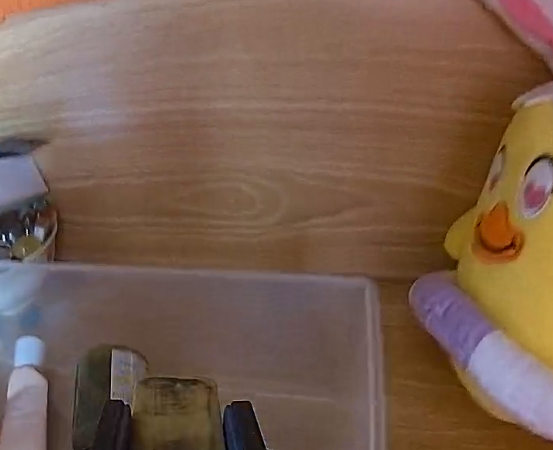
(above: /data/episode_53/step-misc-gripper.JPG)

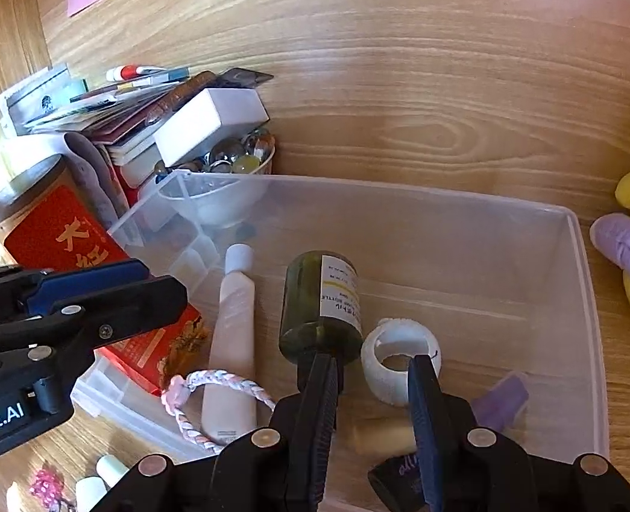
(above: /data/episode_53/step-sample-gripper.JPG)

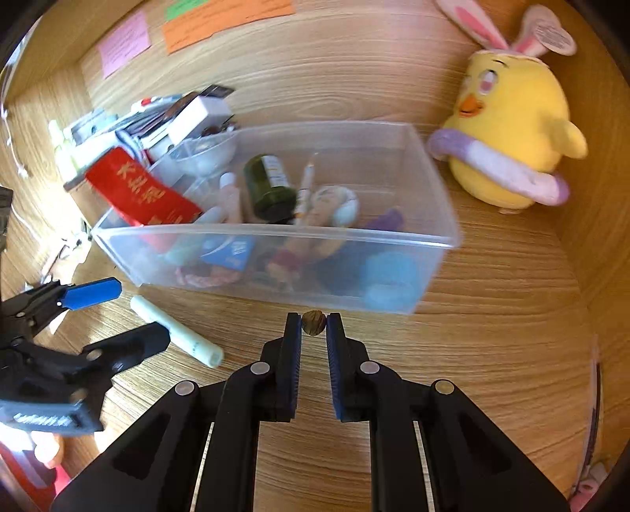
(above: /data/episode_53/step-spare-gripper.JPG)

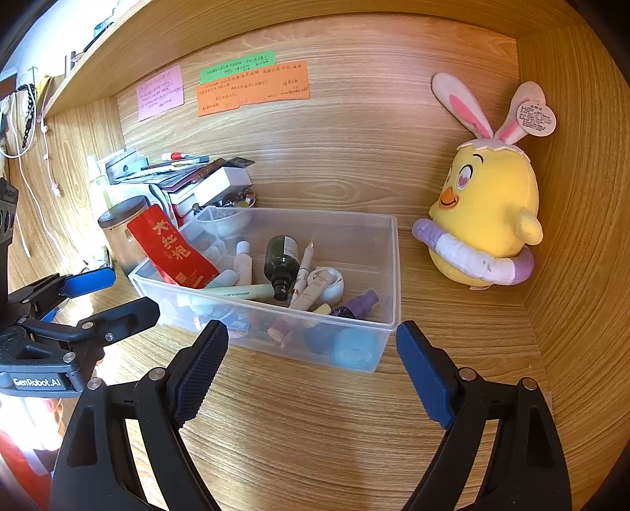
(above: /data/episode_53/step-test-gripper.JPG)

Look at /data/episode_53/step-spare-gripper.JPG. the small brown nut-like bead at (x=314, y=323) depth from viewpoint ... 127 mm
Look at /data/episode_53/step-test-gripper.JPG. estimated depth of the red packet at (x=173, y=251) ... 251 mm
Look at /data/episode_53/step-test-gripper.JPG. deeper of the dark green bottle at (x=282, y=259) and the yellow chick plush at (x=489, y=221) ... The dark green bottle
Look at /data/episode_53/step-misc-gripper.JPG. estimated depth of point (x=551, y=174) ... 188 mm
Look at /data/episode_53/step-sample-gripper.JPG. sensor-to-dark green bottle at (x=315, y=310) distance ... 174 mm
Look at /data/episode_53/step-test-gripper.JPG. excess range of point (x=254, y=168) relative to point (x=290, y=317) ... 226 mm
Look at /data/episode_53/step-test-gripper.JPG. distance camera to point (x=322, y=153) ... 345 mm
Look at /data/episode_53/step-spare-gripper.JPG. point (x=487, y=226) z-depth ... 189 mm
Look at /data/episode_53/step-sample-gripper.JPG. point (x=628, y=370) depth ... 150 mm
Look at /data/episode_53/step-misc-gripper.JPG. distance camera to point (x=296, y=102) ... 303 mm
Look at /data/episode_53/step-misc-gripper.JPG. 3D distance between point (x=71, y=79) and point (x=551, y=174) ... 298 mm
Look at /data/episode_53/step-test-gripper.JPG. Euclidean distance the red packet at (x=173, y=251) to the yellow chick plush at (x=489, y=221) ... 337 mm
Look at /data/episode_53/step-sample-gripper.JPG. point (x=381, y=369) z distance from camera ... 163 mm
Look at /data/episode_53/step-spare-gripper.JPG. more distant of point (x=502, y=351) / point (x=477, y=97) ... Point (x=477, y=97)
